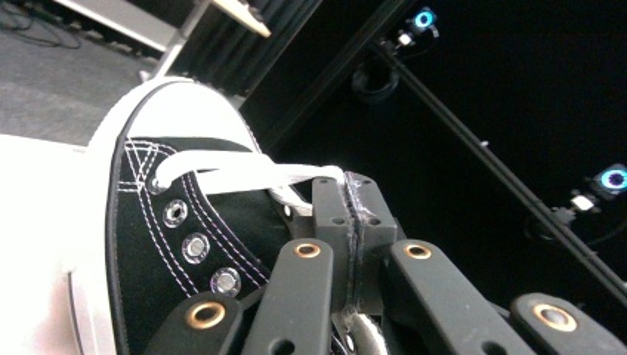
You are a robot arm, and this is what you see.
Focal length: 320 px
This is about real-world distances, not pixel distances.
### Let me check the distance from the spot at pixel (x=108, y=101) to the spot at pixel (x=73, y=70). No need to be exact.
approx 22 centimeters

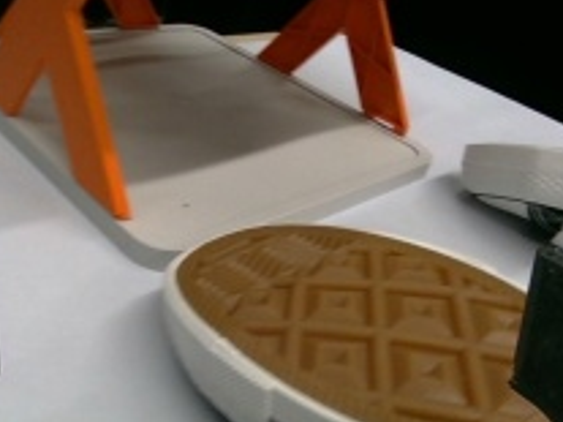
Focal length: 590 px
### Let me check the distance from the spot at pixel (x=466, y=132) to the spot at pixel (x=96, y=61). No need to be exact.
approx 29 centimeters

